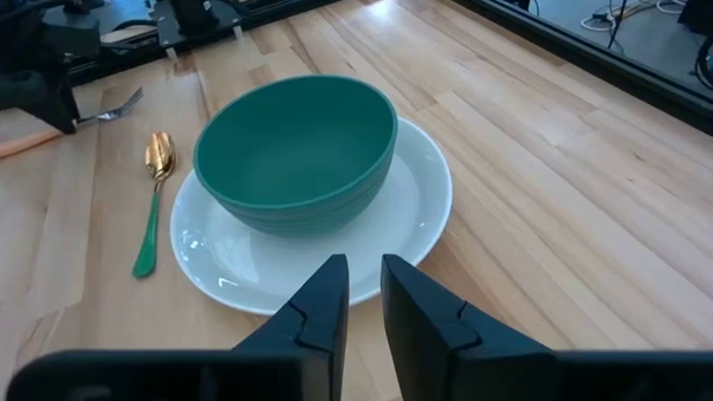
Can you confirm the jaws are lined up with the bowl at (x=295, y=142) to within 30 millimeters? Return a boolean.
False
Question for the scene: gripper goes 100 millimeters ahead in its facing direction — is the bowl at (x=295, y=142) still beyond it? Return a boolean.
True
